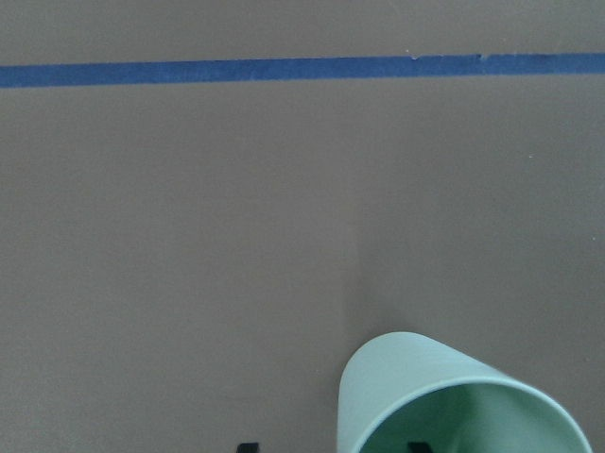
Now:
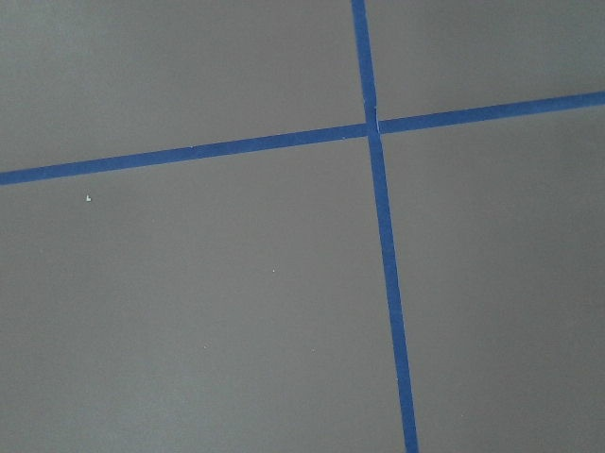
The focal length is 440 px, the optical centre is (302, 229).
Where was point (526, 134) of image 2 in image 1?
[142, 121]
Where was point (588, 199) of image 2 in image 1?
[236, 232]
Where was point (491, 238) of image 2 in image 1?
[81, 282]
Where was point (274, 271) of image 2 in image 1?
out of view
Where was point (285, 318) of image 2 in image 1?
out of view
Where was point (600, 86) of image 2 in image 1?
[263, 56]
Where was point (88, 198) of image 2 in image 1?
out of view
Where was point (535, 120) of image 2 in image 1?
[158, 99]
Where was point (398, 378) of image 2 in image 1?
out of view
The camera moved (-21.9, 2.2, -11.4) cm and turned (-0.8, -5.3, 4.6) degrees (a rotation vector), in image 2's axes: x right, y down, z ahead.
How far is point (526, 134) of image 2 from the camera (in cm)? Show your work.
Same point in image 1: (142, 121)
Lens distortion: small
With the camera's turn undone = (142, 121) rotated by (0.8, 5.3, -4.6) degrees = (178, 129)
Parallax in x = 178 - 526 = -348 px
Pixels from centre = 178 - 302 = -124 px
Depth = (focal length * move right - pixels from centre * move ahead) / parallax = (440 * (-21.9) - (-124) * (-11.4)) / (-348) = (-9636 - 1413.6) / (-348) = -11049.6 / (-348) = 31.8 cm
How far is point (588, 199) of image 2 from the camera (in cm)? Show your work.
Same point in image 1: (236, 232)
Lens distortion: small
With the camera's turn undone = (236, 232) rotated by (0.8, 5.3, -4.6) degrees = (277, 229)
Parallax in x = 277 - 588 = -311 px
Pixels from centre = 277 - 302 = -25 px
Depth = (focal length * move right - pixels from centre * move ahead) / parallax = (440 * (-21.9) - (-25) * (-11.4)) / (-311) = (-9636 - 285) / (-311) = -9921 / (-311) = 31.9 cm
